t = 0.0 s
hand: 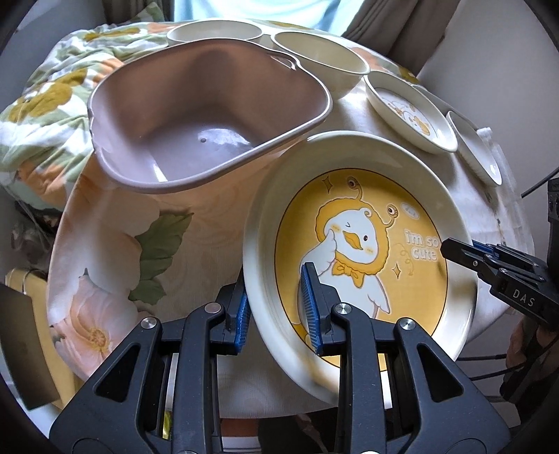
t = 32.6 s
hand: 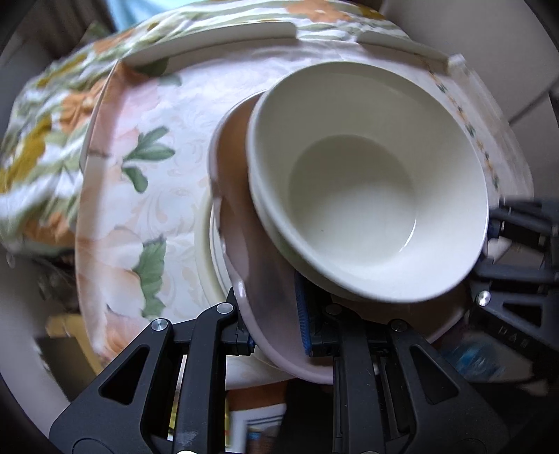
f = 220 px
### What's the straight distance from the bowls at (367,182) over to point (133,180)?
20.5 centimeters

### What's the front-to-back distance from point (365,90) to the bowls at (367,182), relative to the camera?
2.5 centimeters

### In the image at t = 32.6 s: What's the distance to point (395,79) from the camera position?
9.2 centimeters

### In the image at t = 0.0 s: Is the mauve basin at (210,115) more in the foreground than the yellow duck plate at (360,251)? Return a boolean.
False

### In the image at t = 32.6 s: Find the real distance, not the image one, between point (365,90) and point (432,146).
5.4 centimeters

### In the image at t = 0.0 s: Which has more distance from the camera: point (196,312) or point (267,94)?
Point (267,94)

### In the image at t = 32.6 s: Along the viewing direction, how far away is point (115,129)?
18.9 centimeters

